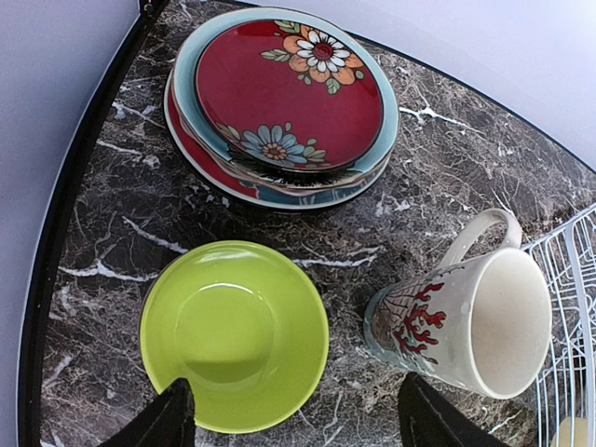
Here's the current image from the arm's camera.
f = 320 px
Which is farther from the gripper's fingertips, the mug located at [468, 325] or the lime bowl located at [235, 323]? lime bowl
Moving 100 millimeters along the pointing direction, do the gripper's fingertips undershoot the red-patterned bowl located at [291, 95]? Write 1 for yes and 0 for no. 1
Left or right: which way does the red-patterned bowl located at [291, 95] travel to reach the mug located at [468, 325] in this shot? right
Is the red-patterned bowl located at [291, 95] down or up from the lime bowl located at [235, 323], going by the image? up
